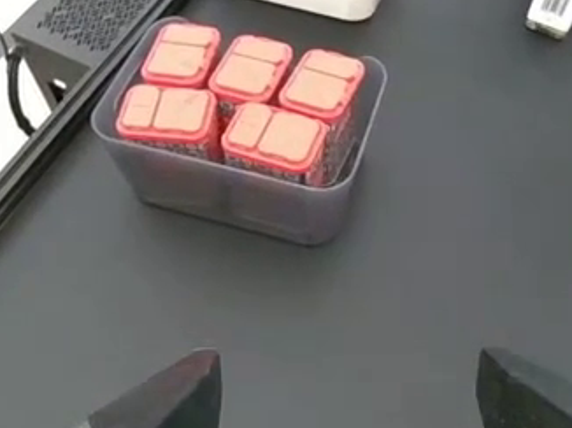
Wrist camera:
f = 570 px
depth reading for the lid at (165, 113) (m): 0.40
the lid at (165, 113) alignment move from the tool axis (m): left by 0.10 and up by 0.03
